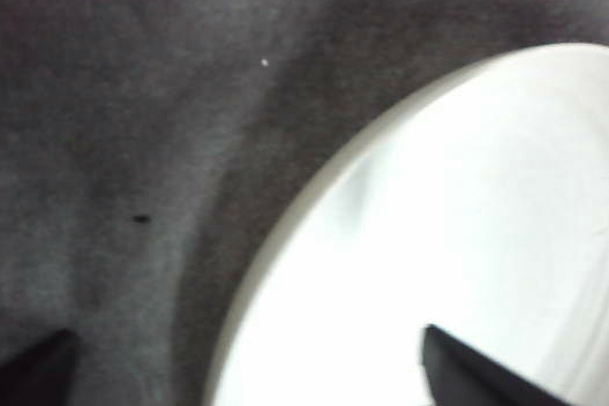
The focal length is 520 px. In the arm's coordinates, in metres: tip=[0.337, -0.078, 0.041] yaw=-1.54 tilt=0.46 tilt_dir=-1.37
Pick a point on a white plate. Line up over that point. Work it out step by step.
White plate: at (460, 216)
Spot straight below the gripper: (232, 320)
Gap right in the picture ≈ 0.079 m
Gap up in the picture ≈ 0.017 m
Picture right, in the arm's axes = (cos(yaw), sin(yaw)) = (cos(-1.54), sin(-1.54)) = (0.031, -1.000)
Picture up, in the arm's axes = (-sin(yaw), cos(yaw)) = (1.000, 0.031)
Move = gap right × picture right + gap up × picture up = 0.079 × (0.031, -1.000) + 0.017 × (1.000, 0.031) = (0.019, -0.078) m
Target = tip + move = (0.337, -0.078) + (0.019, -0.078) = (0.356, -0.156) m
Distance to move = √(0.019² + (-0.078)²) = 0.080 m
Lined up before the move (within 0.02 m)? 0.080 ≥ 0.02, so no
